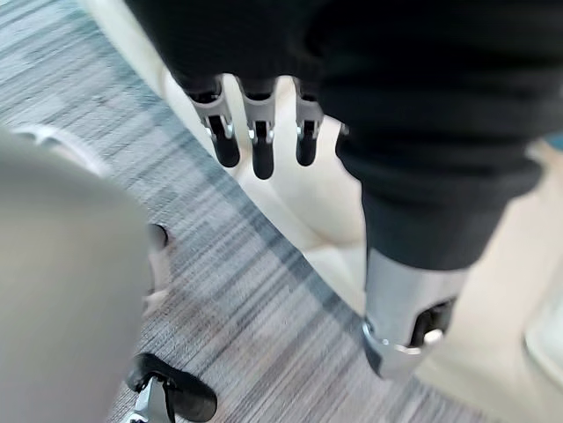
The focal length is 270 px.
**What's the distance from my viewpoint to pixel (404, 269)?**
2.9 in

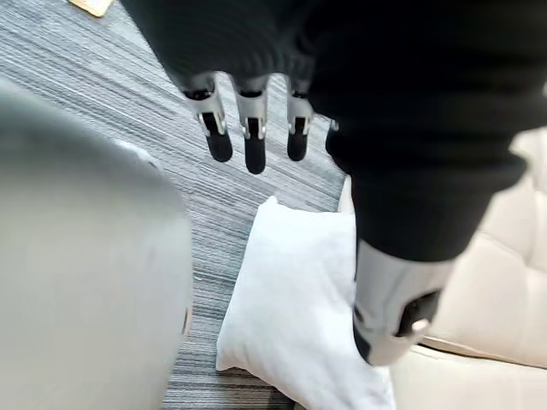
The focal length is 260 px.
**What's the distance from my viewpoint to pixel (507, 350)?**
18.1 in

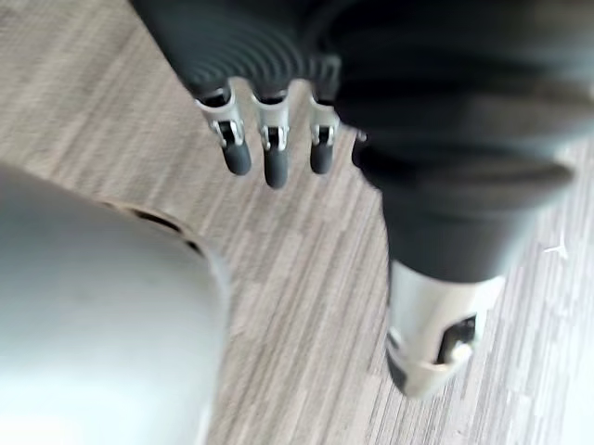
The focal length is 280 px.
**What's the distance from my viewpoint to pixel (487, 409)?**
38.3 in

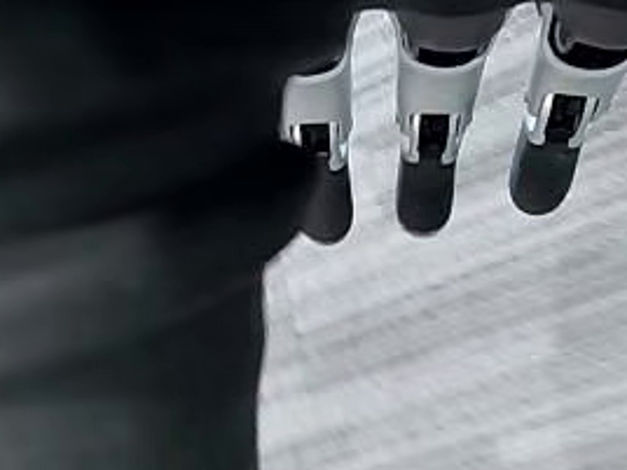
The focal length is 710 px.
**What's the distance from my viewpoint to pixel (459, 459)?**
23.0 in

